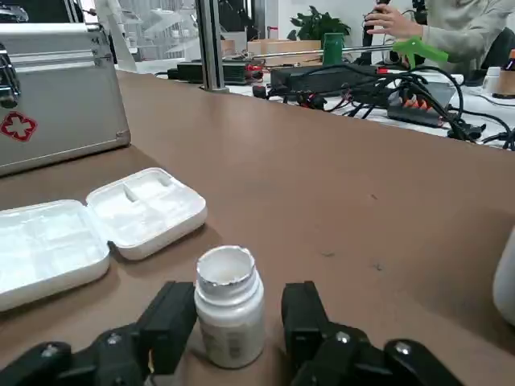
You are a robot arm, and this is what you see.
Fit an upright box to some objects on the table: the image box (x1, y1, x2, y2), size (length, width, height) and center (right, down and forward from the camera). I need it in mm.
- white plastic bottle: [195, 246, 265, 368], [29, 25, 57], [-13, 58, 148] mm

